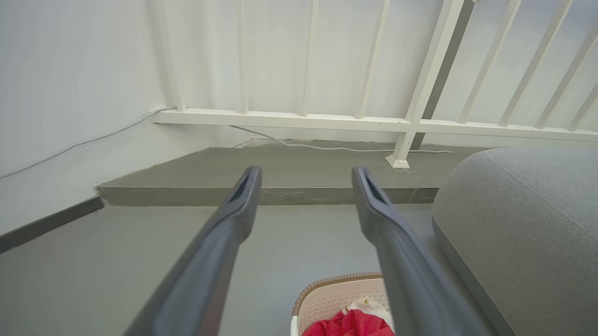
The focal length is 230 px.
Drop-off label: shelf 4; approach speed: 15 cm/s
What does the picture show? A gripper points toward a basket holding red and white fabric on a grey floor, with a white railing behind and a grey upholstered piece on the right.
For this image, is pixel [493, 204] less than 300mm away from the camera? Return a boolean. false
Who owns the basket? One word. Unknown
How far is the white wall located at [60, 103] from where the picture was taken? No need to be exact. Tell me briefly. 506mm.
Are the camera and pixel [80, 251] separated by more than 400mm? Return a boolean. true
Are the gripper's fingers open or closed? The gripper's fingers are open.
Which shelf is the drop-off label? The drop-off label is shelf 4.
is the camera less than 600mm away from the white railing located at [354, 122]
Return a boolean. false
